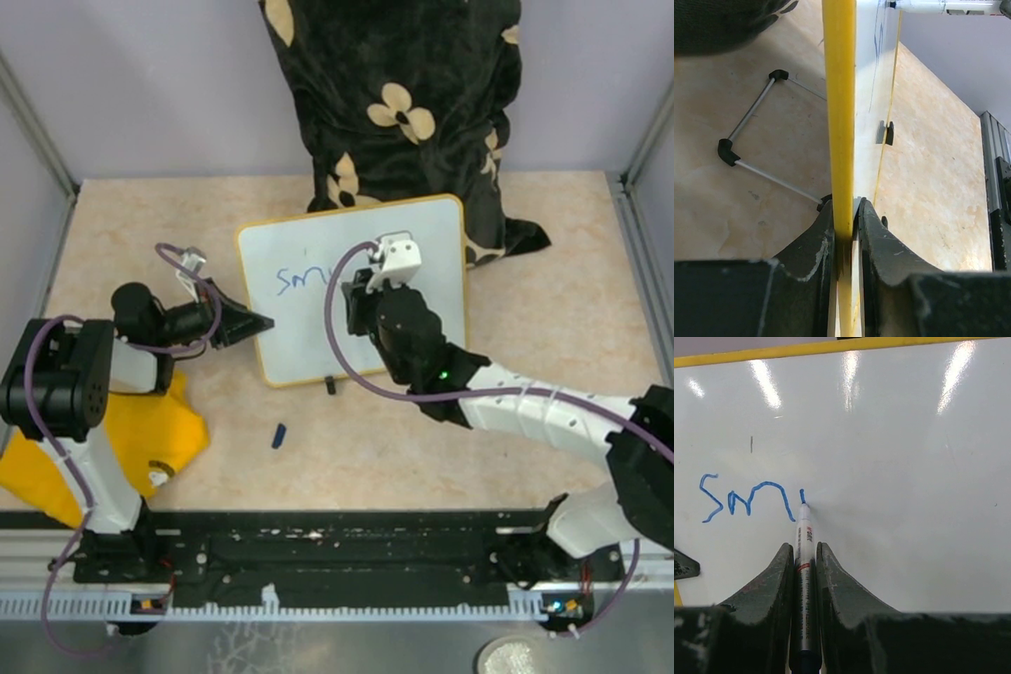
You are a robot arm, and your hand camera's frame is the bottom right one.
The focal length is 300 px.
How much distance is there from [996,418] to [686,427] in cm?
19.4

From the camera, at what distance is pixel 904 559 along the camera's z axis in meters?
0.206

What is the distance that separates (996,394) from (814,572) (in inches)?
4.99

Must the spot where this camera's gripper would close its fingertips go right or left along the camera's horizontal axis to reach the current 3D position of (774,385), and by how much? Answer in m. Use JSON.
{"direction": "left", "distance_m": 0.024}

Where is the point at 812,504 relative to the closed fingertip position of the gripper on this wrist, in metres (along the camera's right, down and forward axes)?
(-0.004, -0.022, 0.059)

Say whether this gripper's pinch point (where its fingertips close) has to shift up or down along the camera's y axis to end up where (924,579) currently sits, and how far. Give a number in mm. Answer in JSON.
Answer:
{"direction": "down", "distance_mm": 28}

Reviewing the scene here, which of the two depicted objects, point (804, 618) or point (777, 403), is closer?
point (804, 618)

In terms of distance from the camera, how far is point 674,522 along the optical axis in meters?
0.240

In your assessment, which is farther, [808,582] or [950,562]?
[950,562]

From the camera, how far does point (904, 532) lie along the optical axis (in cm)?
19.8

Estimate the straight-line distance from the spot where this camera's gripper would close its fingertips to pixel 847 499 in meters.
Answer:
0.060

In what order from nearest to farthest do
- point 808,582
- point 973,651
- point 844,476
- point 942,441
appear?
point 973,651 → point 808,582 → point 942,441 → point 844,476

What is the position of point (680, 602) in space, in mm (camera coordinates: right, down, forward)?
(-157, 93, 279)

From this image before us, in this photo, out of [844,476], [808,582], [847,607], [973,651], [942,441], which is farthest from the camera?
[844,476]

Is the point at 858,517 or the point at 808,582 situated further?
the point at 858,517

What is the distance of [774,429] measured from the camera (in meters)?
0.192

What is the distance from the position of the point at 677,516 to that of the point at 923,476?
192 millimetres

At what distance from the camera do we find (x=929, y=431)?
172mm

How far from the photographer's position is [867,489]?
19.3 centimetres

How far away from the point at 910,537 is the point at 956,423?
7.3 cm

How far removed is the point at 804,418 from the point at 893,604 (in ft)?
0.471

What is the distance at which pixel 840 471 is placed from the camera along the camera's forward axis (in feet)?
0.632

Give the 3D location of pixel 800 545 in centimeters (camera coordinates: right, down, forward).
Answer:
(-2.1, 1.9, 14.7)

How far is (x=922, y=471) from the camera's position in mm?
182

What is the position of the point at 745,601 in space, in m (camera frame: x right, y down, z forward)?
(-0.025, 0.025, 0.076)

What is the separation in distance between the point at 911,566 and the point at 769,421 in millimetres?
133
